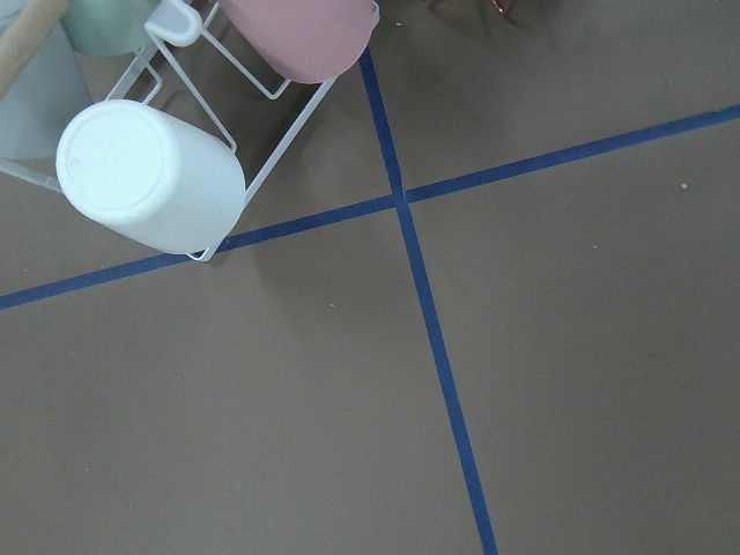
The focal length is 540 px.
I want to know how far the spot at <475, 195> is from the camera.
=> 39.0 centimetres
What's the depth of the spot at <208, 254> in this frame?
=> 39.8 centimetres
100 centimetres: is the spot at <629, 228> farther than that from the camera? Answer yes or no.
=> No
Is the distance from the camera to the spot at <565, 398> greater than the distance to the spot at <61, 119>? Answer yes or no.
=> Yes
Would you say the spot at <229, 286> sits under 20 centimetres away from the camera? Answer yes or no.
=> No
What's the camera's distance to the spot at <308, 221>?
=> 39.7 centimetres
